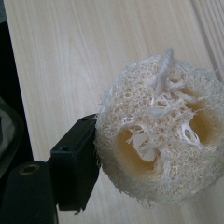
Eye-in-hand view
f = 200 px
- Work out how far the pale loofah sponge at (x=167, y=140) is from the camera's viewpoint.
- That's 6.7 cm.
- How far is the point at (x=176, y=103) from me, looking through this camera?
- Roughly 6.6 cm from the viewpoint.
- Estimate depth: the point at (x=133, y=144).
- Its depth is about 7.1 cm.
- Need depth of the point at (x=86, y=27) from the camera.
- 23.6 cm from the camera.
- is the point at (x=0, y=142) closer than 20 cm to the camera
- No
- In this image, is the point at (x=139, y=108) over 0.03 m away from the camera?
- Yes
